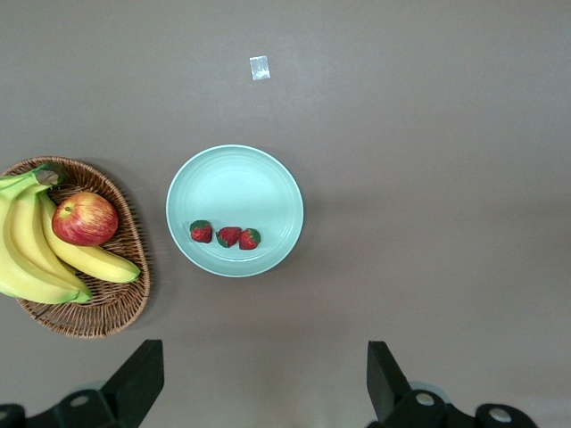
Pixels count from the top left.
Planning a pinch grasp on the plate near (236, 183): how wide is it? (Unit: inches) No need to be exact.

8 inches

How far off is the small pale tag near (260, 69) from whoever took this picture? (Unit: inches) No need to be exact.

19 inches

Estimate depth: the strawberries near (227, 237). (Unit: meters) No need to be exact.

0.51 meters

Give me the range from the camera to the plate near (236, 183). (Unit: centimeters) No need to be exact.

51 centimeters

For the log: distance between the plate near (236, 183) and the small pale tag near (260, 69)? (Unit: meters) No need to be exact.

0.16 meters

